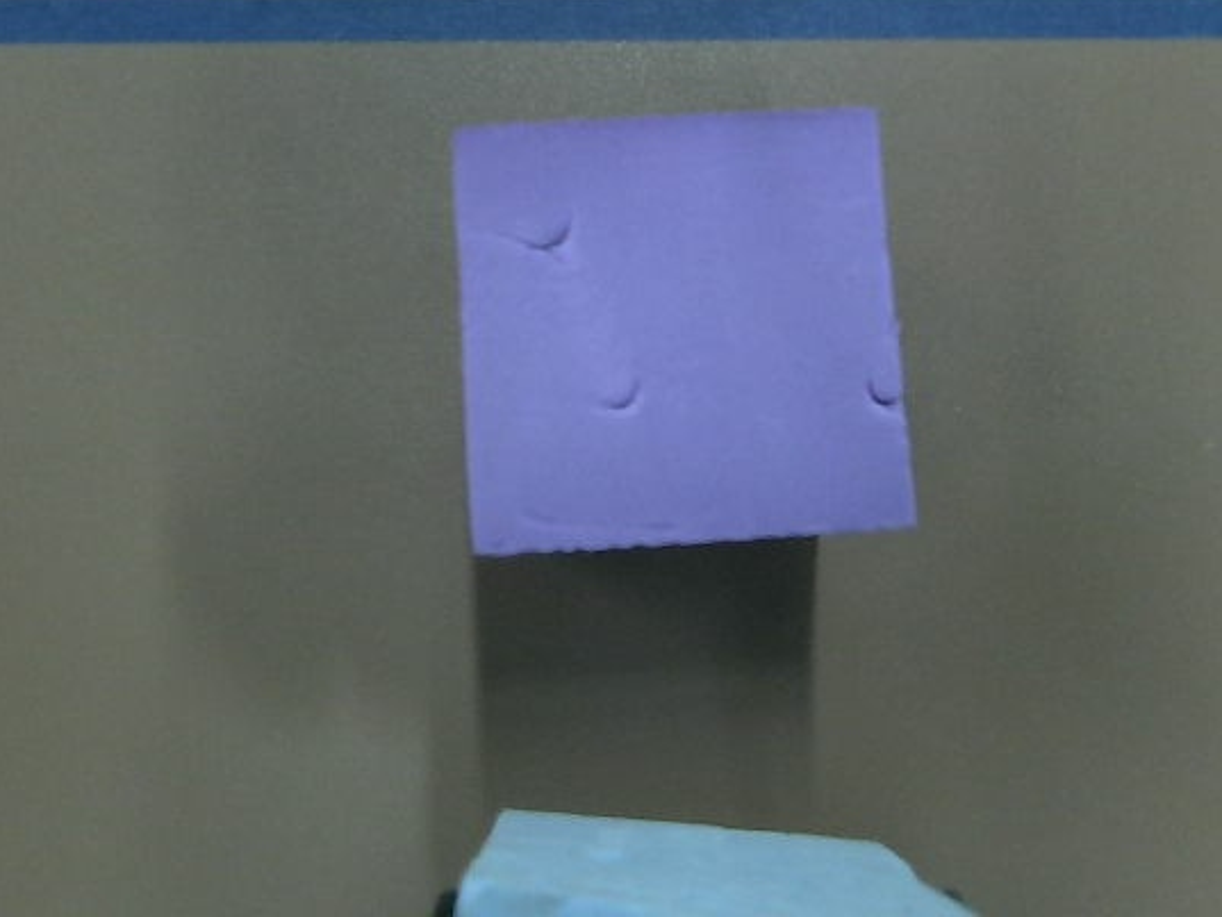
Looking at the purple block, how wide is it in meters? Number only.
0.061
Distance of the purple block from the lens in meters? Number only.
0.147
